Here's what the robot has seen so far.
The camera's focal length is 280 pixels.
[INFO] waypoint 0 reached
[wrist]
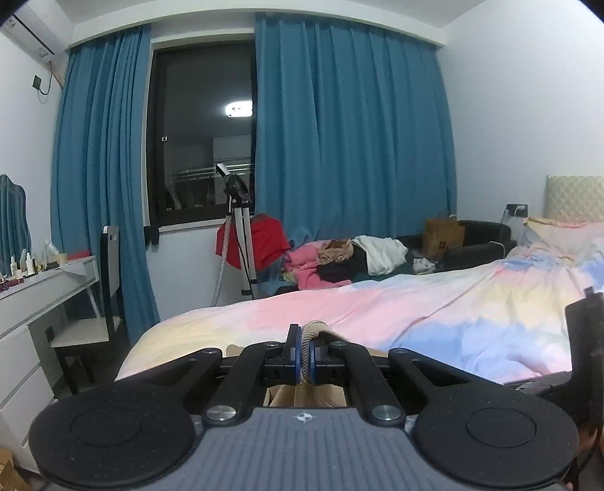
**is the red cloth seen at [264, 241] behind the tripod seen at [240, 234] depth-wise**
Yep.

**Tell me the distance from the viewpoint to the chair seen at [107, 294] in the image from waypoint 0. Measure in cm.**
107

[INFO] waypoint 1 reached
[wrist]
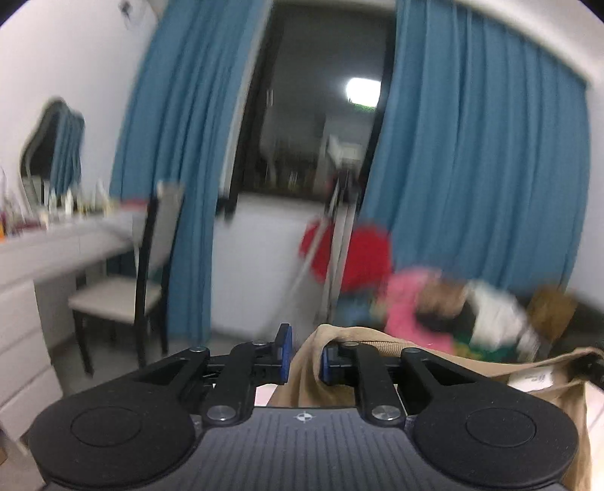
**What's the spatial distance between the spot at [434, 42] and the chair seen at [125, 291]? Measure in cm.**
198

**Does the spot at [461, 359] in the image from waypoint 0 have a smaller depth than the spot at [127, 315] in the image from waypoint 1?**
Yep.

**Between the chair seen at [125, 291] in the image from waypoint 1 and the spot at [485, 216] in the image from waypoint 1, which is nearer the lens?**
chair seen at [125, 291] in the image from waypoint 1

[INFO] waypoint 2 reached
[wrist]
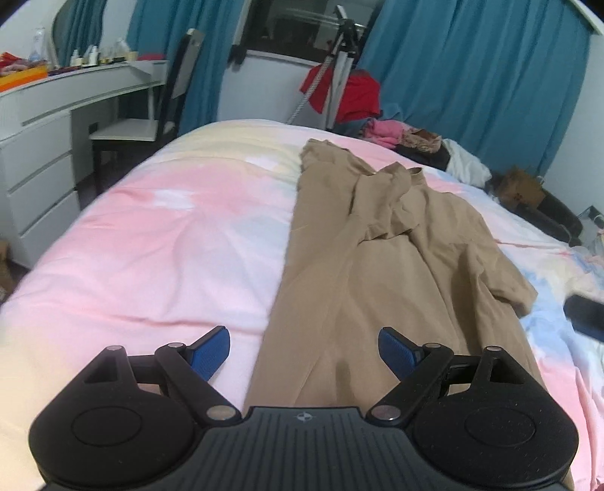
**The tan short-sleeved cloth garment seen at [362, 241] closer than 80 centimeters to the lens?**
Yep.

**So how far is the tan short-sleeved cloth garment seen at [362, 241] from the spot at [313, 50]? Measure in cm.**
165

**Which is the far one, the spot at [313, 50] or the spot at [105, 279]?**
spot at [313, 50]

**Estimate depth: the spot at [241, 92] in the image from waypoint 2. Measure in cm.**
148

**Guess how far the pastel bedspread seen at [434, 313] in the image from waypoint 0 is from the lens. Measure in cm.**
63

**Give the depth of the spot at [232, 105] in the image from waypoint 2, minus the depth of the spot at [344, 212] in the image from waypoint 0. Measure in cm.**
-38

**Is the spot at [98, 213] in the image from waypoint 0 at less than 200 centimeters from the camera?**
Yep.

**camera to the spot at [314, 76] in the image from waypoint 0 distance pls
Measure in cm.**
168

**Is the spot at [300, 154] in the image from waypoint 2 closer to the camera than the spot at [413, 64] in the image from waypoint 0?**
Yep.

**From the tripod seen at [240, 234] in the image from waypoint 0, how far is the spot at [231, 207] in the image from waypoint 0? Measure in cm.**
14

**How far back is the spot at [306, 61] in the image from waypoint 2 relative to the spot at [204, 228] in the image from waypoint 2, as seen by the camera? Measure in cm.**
108

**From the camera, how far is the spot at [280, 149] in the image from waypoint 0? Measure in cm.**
171

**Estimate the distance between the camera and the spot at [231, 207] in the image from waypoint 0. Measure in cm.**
125

